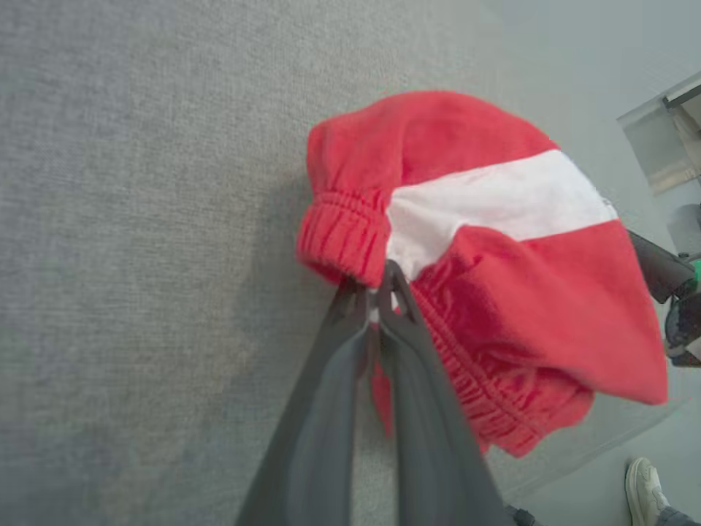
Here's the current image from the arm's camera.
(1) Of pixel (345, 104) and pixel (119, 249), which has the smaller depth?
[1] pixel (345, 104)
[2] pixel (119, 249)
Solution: [2]
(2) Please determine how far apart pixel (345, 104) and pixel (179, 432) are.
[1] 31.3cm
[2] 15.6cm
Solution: [2]
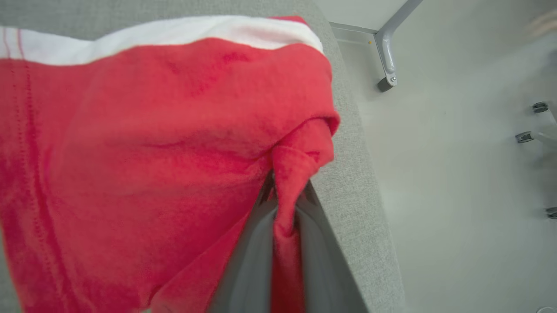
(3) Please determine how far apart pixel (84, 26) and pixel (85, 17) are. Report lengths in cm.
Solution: 0.9cm
